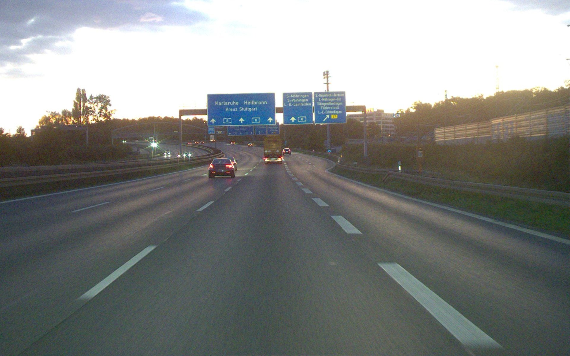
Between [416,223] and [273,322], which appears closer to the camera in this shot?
[273,322]

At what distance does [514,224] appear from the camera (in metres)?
22.9

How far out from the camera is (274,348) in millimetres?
8066

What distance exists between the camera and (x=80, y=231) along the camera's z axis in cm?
2036

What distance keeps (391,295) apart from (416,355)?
3.40 metres

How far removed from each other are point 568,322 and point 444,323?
1.17 meters

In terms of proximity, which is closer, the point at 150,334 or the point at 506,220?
the point at 150,334

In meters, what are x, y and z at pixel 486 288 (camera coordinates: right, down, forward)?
(2.36, 1.32, 11.78)

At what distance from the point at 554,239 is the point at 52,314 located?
37.9ft

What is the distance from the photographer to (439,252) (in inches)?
640

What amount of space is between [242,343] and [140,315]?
176 cm

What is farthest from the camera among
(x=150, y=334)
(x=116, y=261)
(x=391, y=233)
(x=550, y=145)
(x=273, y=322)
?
(x=550, y=145)

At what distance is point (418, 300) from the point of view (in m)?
10.8

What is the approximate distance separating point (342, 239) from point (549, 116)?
6454 cm

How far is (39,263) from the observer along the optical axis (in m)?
14.3

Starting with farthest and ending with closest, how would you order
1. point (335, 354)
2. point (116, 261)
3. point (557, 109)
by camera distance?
point (557, 109) → point (116, 261) → point (335, 354)

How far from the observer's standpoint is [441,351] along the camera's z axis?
7965 mm

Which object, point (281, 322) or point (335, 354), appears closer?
point (335, 354)

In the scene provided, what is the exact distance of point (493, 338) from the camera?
8.61 meters

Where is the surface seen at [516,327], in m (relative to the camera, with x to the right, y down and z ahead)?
(2.09, 1.36, 9.11)

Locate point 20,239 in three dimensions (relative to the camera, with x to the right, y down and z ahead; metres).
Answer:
(-4.68, 1.16, 18.15)

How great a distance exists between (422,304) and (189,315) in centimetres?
248

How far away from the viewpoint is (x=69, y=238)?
736 inches
